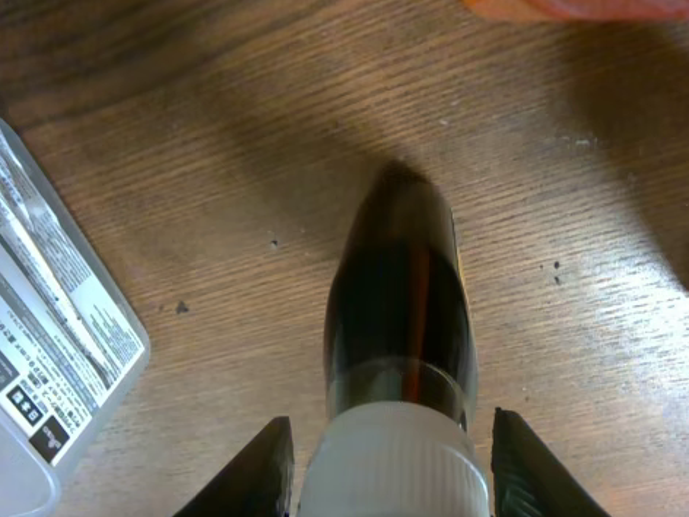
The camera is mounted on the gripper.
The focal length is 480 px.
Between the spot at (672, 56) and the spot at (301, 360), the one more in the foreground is the spot at (672, 56).
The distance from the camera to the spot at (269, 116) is 5.8 inches.
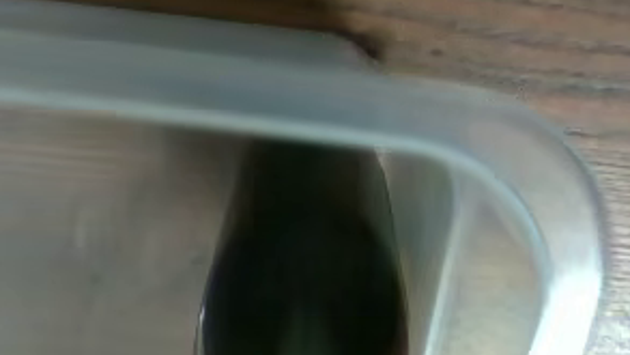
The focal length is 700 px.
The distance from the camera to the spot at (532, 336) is 7.7 inches.
